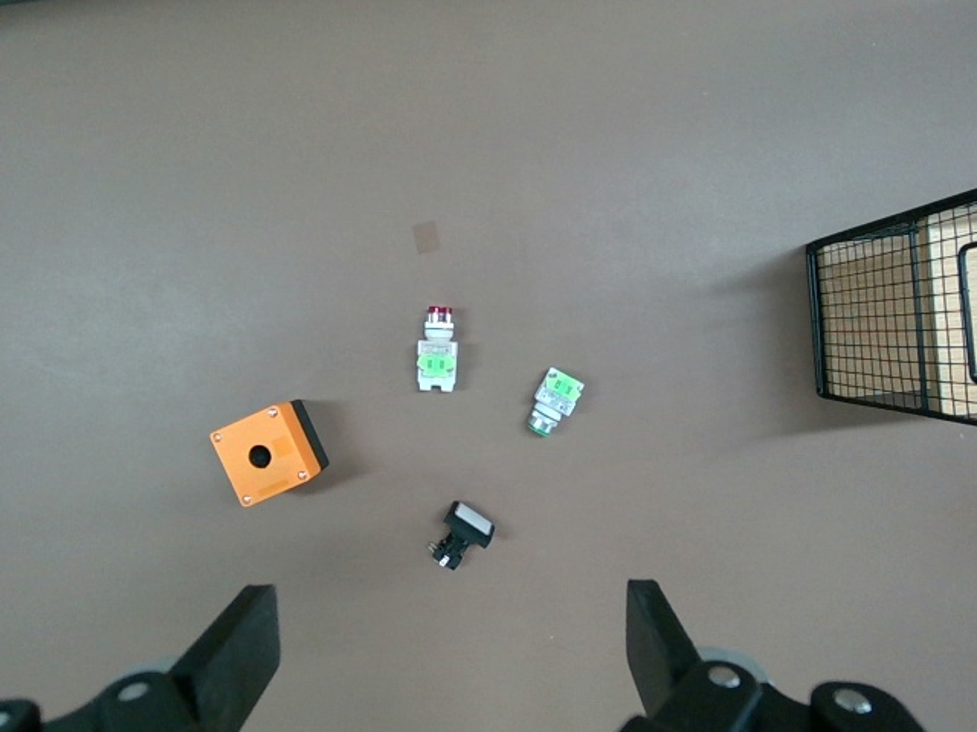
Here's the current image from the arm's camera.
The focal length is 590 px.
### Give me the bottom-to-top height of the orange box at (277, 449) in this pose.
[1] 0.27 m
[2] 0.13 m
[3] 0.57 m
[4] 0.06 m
4

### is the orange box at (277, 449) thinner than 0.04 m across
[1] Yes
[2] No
2

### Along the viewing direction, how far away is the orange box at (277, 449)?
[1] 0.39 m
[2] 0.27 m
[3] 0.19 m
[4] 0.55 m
4

